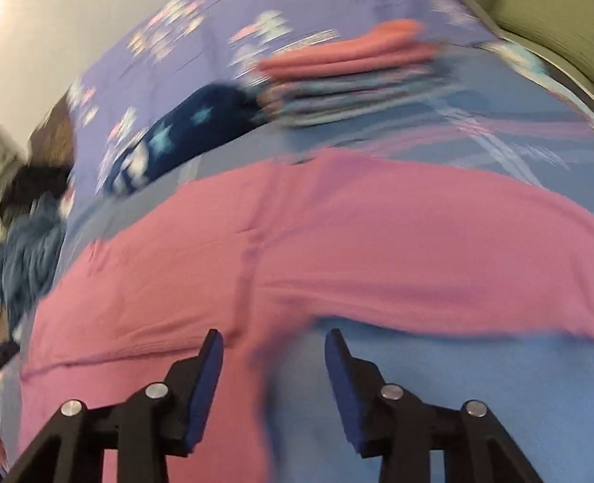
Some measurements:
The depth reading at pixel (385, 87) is 271 mm.
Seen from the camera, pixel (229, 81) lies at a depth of 681 mm.
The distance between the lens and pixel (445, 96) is 278 mm.
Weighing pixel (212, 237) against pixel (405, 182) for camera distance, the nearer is pixel (405, 182).
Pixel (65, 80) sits 949 mm from the camera.
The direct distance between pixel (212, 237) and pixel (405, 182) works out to 162 mm.
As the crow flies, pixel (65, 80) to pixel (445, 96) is 1594 mm.
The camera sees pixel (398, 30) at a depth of 248 mm.
